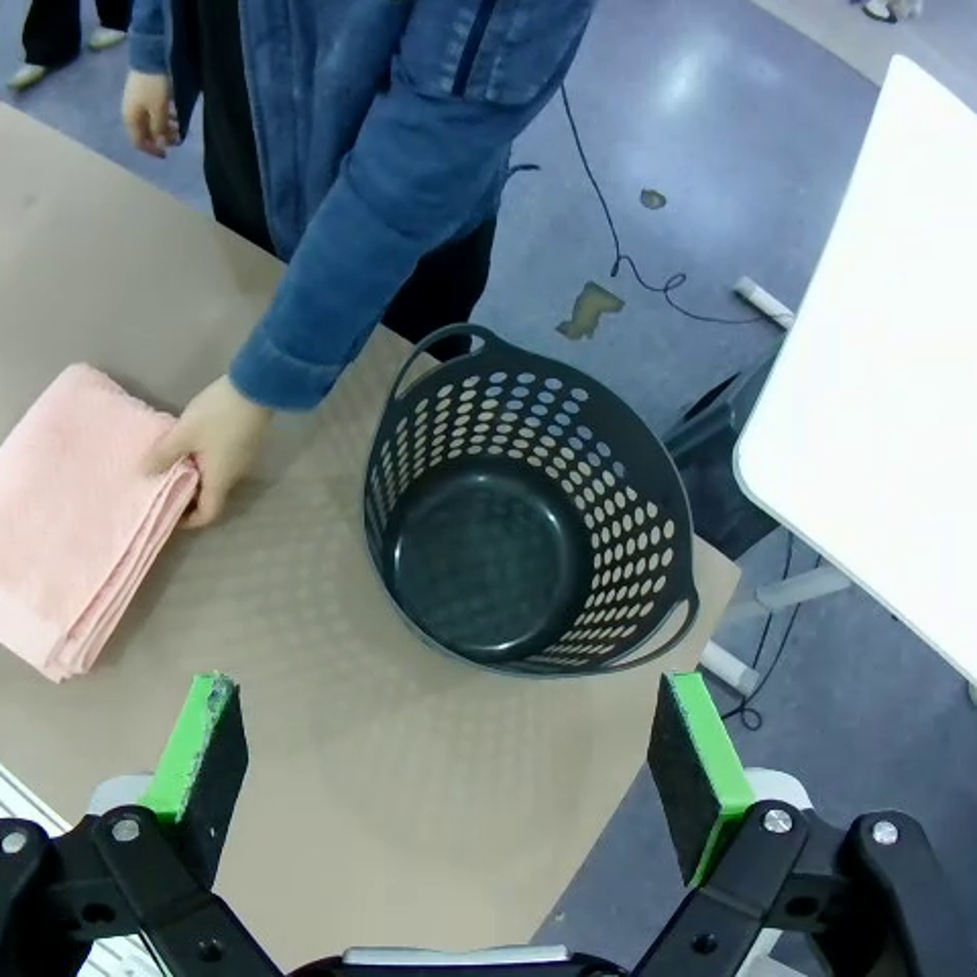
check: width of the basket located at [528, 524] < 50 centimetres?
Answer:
yes
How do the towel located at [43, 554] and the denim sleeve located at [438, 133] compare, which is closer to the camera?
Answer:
the denim sleeve
